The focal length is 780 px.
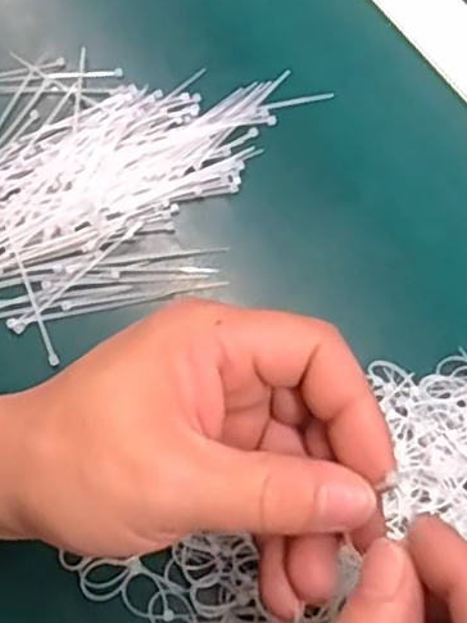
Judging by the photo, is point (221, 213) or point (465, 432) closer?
point (465, 432)

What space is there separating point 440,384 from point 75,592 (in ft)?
0.568

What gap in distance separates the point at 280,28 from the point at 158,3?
0.071m

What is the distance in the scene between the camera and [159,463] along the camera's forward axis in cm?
22.4

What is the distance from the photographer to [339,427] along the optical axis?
0.776 feet

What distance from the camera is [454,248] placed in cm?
37.0

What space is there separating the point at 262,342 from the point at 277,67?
0.749 feet

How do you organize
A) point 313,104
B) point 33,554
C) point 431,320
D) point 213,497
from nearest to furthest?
1. point 213,497
2. point 33,554
3. point 431,320
4. point 313,104

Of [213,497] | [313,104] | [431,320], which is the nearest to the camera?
[213,497]

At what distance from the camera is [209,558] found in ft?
1.035

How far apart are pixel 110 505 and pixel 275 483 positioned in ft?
0.157

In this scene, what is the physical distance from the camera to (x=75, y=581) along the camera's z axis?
0.318m

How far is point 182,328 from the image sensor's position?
237 mm

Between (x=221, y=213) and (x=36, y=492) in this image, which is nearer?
(x=36, y=492)

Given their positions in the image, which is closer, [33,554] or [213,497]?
[213,497]

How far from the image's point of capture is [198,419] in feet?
0.771

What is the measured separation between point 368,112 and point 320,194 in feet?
0.182

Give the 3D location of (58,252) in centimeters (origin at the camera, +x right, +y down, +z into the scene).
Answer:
(-8.5, -2.9, 37.3)

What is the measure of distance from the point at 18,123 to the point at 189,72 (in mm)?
95

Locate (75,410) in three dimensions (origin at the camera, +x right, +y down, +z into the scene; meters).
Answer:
(-0.047, 0.029, 0.232)

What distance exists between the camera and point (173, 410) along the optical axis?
23.0 centimetres

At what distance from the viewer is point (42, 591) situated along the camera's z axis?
0.315 meters

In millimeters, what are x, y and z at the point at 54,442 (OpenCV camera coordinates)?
(-53, 39, 232)
